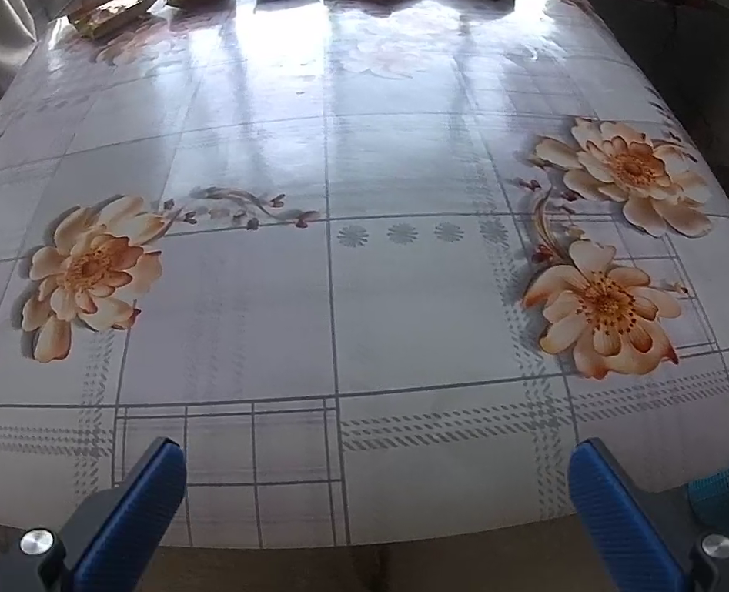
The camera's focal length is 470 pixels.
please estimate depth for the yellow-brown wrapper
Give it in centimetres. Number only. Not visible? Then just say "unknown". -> 42.3
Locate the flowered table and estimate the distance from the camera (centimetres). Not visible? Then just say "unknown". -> 295,299, 22.2 centimeters
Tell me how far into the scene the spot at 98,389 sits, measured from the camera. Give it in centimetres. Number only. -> 19.4
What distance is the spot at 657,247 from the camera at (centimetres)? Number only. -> 24.0
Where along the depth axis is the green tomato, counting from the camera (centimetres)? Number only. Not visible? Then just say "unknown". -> unknown
